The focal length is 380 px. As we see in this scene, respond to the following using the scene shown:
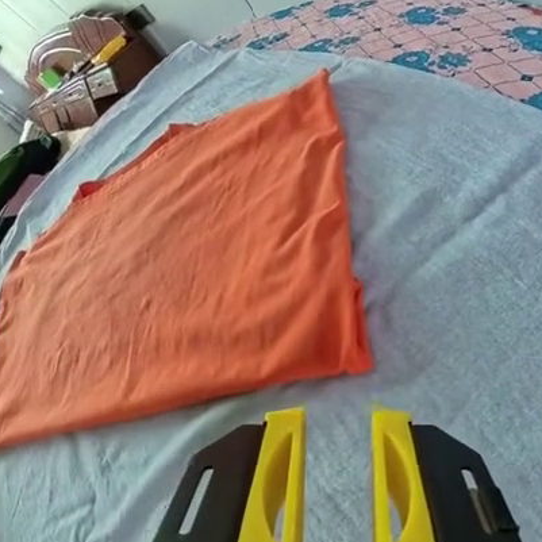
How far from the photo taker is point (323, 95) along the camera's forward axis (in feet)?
1.20

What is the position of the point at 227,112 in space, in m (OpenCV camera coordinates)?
(-0.057, -0.202, 0.484)

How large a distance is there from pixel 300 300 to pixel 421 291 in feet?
0.23

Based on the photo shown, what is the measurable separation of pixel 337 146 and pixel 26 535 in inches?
18.47

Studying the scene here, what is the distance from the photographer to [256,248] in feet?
0.95

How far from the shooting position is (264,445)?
0.09m

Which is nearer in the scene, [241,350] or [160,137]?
[241,350]

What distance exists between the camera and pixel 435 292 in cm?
20.7

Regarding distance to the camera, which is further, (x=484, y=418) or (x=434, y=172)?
(x=434, y=172)

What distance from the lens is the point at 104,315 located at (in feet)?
1.17

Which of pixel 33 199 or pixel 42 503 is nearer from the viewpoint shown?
pixel 42 503

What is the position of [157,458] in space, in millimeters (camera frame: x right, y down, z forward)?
(-84, 123, 237)

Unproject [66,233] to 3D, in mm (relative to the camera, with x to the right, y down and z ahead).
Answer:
(-288, -74, 527)

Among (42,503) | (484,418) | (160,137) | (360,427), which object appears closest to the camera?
(484,418)

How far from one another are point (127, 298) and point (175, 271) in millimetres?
56

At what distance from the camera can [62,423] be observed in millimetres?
307

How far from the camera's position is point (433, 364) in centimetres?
18.3

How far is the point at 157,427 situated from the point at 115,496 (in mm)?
66

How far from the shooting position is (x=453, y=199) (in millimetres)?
240

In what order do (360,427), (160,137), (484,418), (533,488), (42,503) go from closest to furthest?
(533,488)
(484,418)
(360,427)
(42,503)
(160,137)

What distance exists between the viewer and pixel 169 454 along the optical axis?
232 mm

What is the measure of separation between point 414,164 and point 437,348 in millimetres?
151

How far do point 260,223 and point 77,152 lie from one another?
1.973 ft
